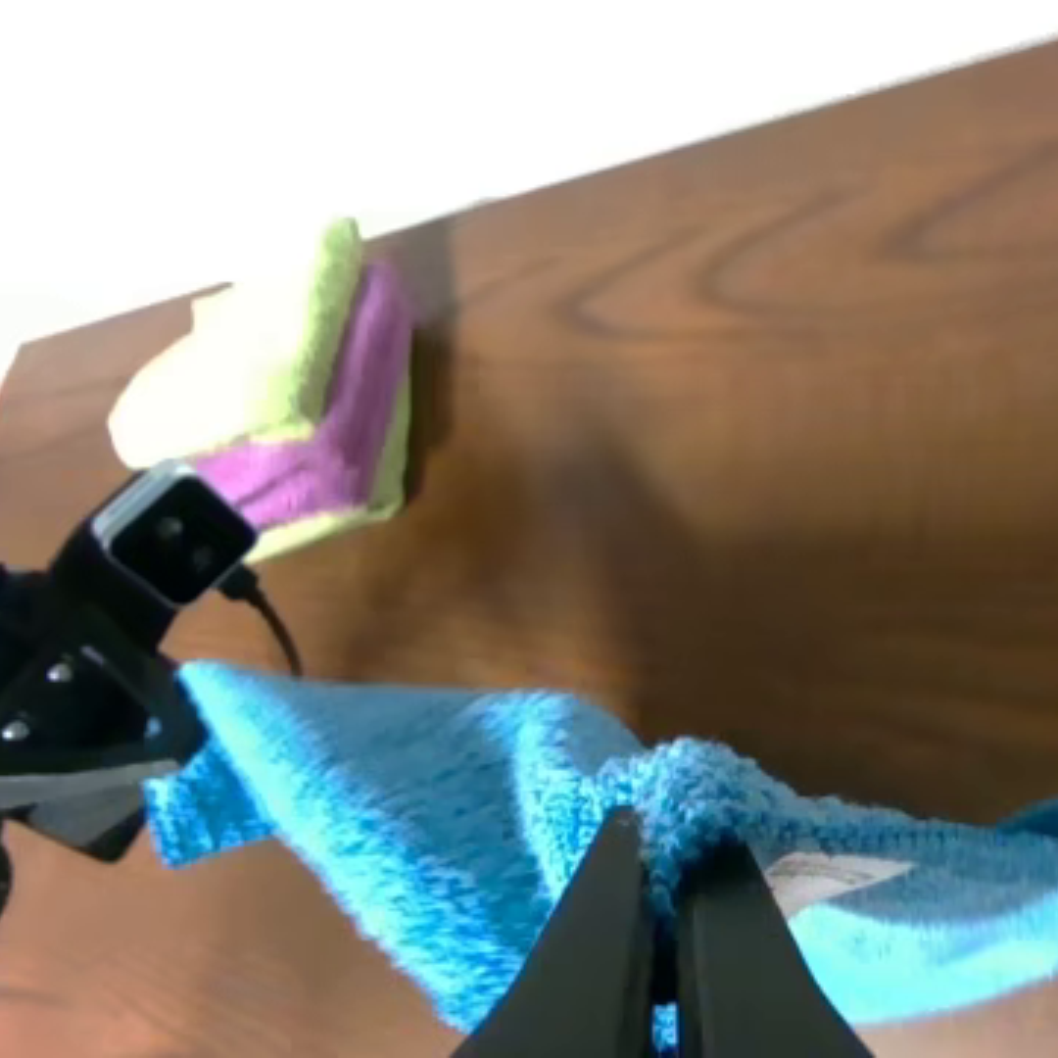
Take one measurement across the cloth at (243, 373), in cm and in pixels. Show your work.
True size ≈ 16.3 cm
Opposite edges: (117, 448), (347, 312)
Size in pixels = √((347 − 117)² + (448 − 312)²) = 267 px
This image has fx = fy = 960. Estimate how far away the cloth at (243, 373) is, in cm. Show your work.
Depth = focal length × true size / size in pixels = 960 × 16.3 / 267 = 58.6 cm
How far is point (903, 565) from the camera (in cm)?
40.4
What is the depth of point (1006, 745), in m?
0.358
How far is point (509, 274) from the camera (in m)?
0.601
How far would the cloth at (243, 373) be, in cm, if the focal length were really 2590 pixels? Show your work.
Depth = focal length × true size / size in pixels = 2590 × 16.3 / 267 = 158.1 cm
